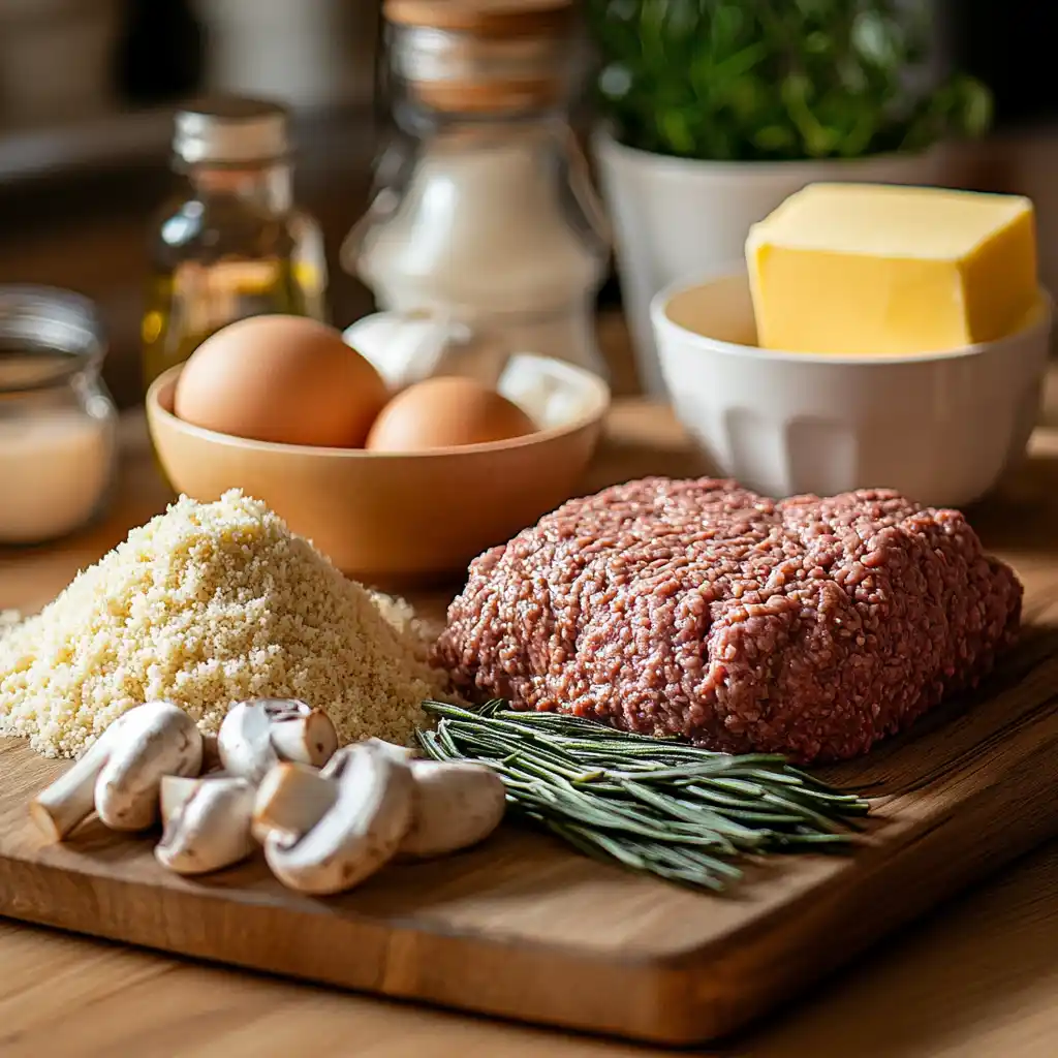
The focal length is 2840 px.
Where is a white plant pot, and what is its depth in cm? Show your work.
Position in the image: (709, 218)
Edges: (617, 253), (940, 151)
Span in the image = √((940 − 617)² + (253 − 151)²) = 339 px
Actual span ≈ 12.3 cm
Distance from the camera = focal length × actual span ÷ span in the image = 2840 × 12.3 ÷ 339 = 103.0 cm
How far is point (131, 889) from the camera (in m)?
0.68
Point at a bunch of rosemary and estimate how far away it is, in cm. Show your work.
Position in the image: (644, 792)
Edges: (417, 736), (846, 840)
Span in the image = √((846 − 417)² + (840 − 736)²) = 441 px
Actual span ≈ 10.9 cm
Distance from the camera = focal length × actual span ÷ span in the image = 2840 × 10.9 ÷ 441 = 70.2 cm
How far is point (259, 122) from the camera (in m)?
0.94
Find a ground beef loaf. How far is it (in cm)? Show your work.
Position in the image: (736, 614)
Edges: (447, 622), (1019, 614)
Span in the image = √((1019 − 447)² + (622 − 614)²) = 572 px
Actual span ≈ 15.0 cm
Distance from the camera = focal length × actual span ÷ span in the image = 2840 × 15.0 ÷ 572 = 74.5 cm
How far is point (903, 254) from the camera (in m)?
0.86
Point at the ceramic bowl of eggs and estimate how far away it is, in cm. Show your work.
Position in the image: (376, 443)
Edges: (147, 414), (582, 472)
Span in the image = √((582 − 147)² + (472 − 414)²) = 439 px
Actual span ≈ 13.1 cm
Distance from the camera = focal length × actual span ÷ span in the image = 2840 × 13.1 ÷ 439 = 84.7 cm
